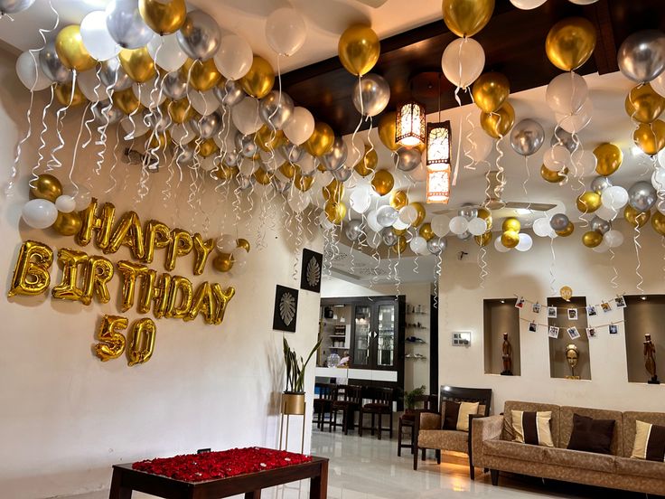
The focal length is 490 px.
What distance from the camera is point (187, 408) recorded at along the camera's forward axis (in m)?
4.70

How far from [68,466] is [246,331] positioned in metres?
2.12

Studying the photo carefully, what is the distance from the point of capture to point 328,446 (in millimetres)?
7699

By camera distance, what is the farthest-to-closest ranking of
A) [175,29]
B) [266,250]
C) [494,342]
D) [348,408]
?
[348,408] → [494,342] → [266,250] → [175,29]

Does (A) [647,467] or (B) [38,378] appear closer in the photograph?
(B) [38,378]

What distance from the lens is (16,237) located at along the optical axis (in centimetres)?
356

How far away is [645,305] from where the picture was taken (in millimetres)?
6566

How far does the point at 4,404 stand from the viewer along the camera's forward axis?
344cm

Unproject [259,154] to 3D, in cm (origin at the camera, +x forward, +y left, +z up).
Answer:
(438, 65, 85)

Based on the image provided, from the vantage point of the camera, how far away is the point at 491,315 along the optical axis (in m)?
7.66

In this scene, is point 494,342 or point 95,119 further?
point 494,342

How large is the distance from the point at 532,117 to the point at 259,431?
4167mm

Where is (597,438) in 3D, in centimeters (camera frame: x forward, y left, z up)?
(537, -289, -206)

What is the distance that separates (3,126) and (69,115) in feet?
1.74

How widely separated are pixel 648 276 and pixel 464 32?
5.12 meters

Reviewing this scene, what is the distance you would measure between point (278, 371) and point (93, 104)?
11.5 feet

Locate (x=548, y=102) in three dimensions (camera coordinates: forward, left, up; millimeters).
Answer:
(3111, -1365, 926)

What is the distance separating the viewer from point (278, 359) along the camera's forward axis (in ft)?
19.0

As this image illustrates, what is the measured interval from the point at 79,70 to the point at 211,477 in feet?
8.35

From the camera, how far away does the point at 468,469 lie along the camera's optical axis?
245 inches

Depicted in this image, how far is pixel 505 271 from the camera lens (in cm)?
719

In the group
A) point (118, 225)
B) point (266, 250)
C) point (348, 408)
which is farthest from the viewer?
point (348, 408)

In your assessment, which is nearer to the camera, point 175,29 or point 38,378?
point 175,29
